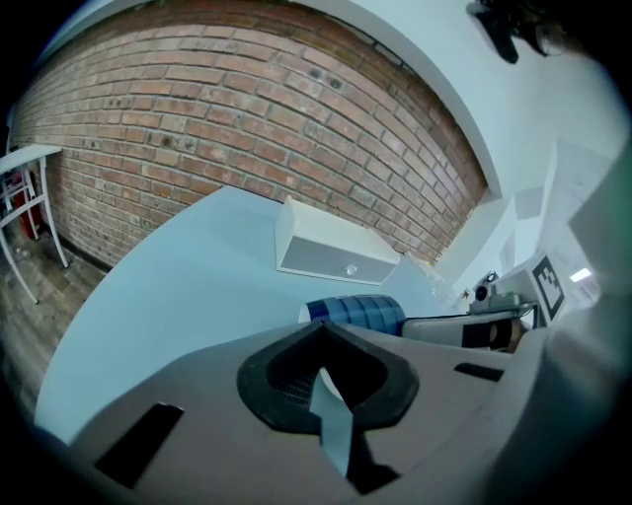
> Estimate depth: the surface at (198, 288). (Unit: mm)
136 millimeters
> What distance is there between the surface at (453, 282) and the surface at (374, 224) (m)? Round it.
0.68 meters
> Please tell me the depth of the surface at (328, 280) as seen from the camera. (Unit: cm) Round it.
26 centimeters
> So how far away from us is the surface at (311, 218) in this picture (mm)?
250 millimeters
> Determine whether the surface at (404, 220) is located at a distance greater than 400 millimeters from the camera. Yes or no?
yes
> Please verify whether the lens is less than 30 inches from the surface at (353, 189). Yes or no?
yes
